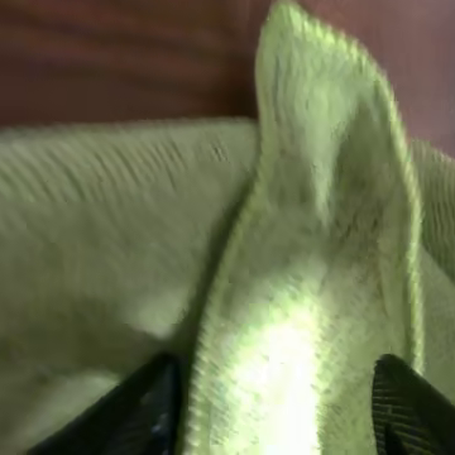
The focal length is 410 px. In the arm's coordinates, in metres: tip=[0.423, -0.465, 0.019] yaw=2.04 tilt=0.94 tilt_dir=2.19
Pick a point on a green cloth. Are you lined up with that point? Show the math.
Green cloth: pixel (282, 248)
Spot straight below the gripper: (228, 353)
Error right in the picture ≈ 0.018 m
Error up in the picture ≈ 0.024 m
Picture right, in the arm's axes = (cos(yaw), sin(yaw)) = (cos(2.04), sin(2.04)) = (-0.452, 0.892)
Picture up, in the arm's axes = (-sin(yaw), cos(yaw)) = (-0.892, -0.452)
Move = error right * picture right + error up * picture up = 0.018 * (-0.452, 0.892) + 0.024 * (-0.892, -0.452) = (-0.030, 0.005) m
New position = tip + move = (0.423, -0.465) + (-0.030, 0.005) = (0.393, -0.460) m
Distance to move = sqrt((-0.030)^2 + 0.005^2) = 0.030 m
Lined up (within 0.02 m)? 0.030 >= 0.02, so no
